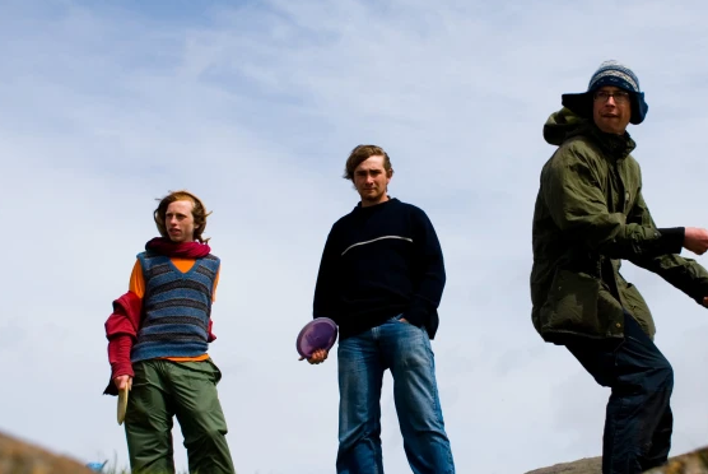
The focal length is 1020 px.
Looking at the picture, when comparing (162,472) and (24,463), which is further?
(162,472)

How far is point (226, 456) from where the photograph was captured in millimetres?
8052

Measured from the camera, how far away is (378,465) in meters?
7.53

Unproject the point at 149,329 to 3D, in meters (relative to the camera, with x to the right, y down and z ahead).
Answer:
(-1.60, 0.72, 8.08)

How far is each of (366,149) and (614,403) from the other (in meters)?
2.89

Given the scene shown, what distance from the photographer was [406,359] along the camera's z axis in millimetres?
7277

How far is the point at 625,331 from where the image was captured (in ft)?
20.5

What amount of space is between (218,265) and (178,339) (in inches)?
30.0

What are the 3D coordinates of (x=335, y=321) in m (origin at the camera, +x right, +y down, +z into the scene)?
(-0.14, 0.65, 7.82)

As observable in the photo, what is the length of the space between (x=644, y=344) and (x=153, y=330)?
384 cm

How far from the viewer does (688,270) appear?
273 inches

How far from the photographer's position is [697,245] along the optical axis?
620cm

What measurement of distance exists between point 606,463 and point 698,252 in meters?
1.43

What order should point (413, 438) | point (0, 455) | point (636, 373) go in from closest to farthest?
point (0, 455)
point (636, 373)
point (413, 438)

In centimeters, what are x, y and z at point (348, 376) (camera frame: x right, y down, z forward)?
(-4, 102, 748)

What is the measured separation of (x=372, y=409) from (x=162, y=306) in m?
1.92

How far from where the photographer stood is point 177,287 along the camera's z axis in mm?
8216

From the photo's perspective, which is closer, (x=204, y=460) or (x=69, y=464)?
(x=69, y=464)

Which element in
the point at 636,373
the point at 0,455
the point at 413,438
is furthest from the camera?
the point at 413,438

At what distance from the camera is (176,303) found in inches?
321

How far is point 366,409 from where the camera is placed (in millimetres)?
7453

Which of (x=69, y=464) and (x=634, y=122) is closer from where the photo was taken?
(x=69, y=464)

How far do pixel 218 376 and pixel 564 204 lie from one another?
342 centimetres
